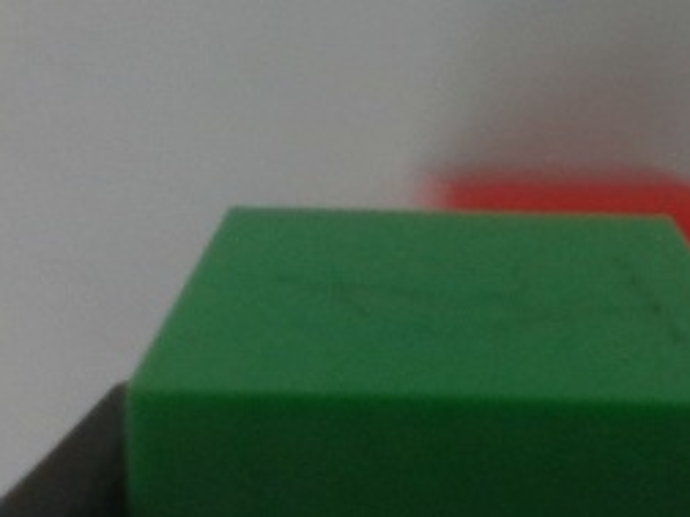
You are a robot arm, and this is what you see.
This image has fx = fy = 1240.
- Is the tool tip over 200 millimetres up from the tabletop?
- no
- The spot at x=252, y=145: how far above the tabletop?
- The spot at x=252, y=145 is 0 millimetres above the tabletop.
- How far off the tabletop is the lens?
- The camera is 253 millimetres above the tabletop.
